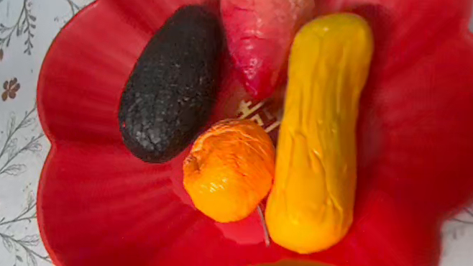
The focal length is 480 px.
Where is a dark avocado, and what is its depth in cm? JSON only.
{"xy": [170, 83], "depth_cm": 26.5}
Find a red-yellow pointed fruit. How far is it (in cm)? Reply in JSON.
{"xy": [263, 25], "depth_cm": 26.0}
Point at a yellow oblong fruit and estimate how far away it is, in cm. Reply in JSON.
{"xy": [317, 133], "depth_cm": 23.8}
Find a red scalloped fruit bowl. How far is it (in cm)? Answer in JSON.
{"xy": [428, 108], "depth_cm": 25.0}
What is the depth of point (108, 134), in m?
0.293
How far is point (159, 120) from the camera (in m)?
0.262
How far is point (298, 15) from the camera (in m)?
0.266
